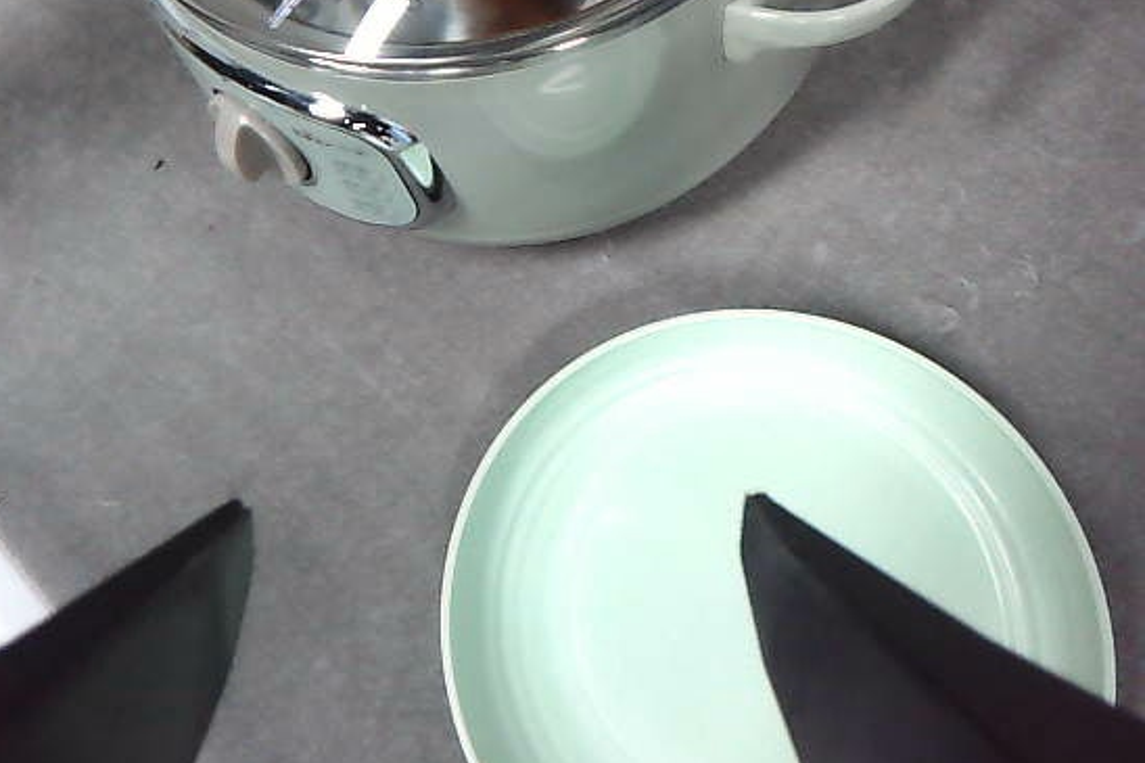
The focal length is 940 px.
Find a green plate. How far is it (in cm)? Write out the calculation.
Pixel: (604, 676)
Endpoints: (443, 660), (1040, 461)
Span in the image = sqrt((1040 - 443)^2 + (660 - 461)^2) = 629 px
Physical span: about 19.6 cm
Distance from the camera = focal length * physical span / span in the image = 940 * 19.6 / 629 = 29.3 cm
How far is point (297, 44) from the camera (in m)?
0.259
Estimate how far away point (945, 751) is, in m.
0.078
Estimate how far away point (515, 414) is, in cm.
32.5
